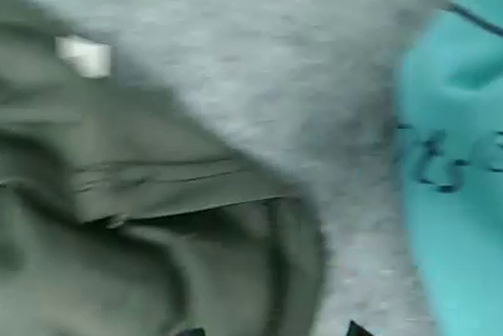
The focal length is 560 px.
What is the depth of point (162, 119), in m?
0.19
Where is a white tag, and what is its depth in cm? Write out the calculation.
Position in the image: (89, 58)
Edge pixels: (57, 49), (110, 65)
Span in pixels = √((110 − 57)² + (65 − 49)²) = 55 px
Actual span ≈ 1.9 cm
Distance from the camera = focal length × actual span ÷ span in pixels = 560 × 1.9 ÷ 55 = 19.3 cm
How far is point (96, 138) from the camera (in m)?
0.18
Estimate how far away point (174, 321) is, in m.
0.18
